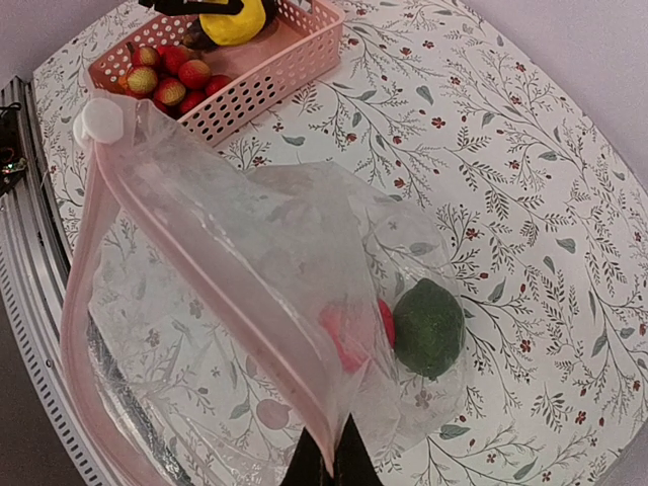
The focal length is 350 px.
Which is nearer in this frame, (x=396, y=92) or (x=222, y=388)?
(x=222, y=388)

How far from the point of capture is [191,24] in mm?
391

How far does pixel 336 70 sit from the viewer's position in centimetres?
41.5

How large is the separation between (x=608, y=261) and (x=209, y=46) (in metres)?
0.608

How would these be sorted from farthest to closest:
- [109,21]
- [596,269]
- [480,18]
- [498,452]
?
[109,21] → [480,18] → [596,269] → [498,452]

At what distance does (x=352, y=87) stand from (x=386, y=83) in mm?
44

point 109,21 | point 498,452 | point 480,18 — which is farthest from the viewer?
point 109,21

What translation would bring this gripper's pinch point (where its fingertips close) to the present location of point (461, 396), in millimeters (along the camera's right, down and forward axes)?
(136, 106, 215)

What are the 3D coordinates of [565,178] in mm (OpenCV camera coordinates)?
(309, -80, 366)

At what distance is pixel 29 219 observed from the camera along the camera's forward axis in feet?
1.243

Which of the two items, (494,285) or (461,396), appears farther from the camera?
(494,285)

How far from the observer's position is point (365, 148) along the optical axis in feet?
1.253

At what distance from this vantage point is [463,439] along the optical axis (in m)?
0.295

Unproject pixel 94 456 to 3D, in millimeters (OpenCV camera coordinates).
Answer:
(-278, 259, 294)

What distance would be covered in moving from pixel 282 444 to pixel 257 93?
37.9 cm

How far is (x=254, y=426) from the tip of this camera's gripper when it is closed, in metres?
0.274

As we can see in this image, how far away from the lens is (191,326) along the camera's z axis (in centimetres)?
35.0

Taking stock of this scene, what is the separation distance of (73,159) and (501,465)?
2.207 feet

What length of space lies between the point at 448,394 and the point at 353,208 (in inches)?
8.53

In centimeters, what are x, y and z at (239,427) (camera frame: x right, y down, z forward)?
(-9.0, 19.5, 31.7)

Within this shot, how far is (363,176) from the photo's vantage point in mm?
373

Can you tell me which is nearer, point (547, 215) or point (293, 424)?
point (293, 424)

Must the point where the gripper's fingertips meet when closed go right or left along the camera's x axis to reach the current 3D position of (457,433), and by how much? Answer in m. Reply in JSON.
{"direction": "right", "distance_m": 0.133}

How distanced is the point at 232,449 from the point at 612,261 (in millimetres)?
503

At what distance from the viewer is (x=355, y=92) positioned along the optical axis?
40.4 cm

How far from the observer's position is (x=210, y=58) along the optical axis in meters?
0.428

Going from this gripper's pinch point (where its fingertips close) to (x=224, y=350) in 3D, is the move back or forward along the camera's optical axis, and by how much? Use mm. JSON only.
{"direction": "forward", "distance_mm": 245}
